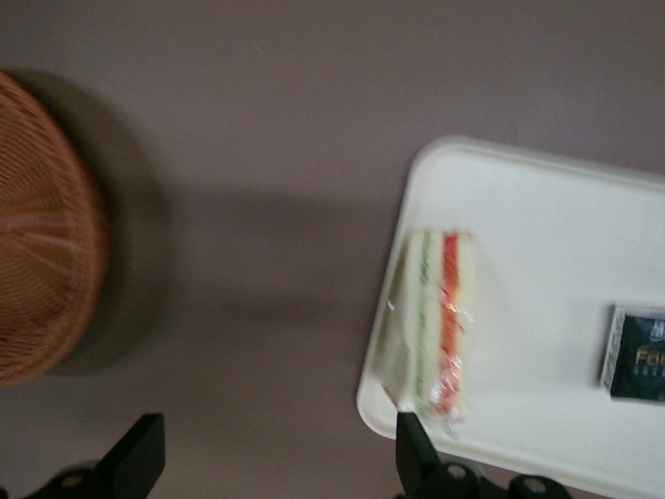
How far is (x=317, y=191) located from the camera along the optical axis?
34.5 centimetres

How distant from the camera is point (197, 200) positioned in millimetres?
362

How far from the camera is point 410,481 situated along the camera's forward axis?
0.109 m

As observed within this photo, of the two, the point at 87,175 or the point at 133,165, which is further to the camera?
the point at 133,165

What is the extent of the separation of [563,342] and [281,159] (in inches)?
11.23

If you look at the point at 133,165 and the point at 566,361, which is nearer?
the point at 566,361

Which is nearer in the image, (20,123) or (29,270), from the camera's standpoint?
(20,123)

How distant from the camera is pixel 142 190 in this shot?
36.7cm

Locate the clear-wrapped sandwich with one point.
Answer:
[439, 323]

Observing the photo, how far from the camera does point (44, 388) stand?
0.421 meters

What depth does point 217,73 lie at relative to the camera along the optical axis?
1.114 feet

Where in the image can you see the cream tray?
(540, 239)

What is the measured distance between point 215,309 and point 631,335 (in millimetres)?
351

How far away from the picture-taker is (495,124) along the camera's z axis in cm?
31.6

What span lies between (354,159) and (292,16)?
12.5cm

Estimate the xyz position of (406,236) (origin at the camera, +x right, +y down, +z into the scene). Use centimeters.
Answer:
(6.0, -1.5, 33.8)

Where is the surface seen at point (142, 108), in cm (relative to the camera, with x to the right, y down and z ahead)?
(-17.0, -12.9, 35.3)

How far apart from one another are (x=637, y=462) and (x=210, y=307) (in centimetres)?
40.0

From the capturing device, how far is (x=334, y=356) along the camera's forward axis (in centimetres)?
37.0
